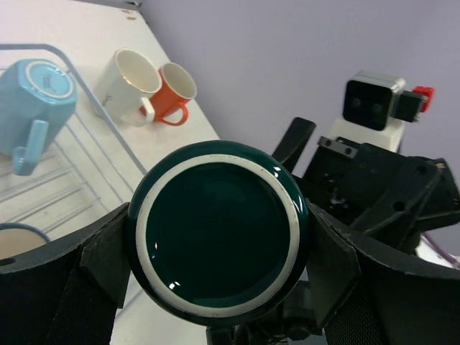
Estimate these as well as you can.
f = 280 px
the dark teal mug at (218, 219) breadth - 8 cm
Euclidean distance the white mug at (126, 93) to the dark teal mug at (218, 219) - 38 cm
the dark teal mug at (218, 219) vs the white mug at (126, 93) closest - the dark teal mug
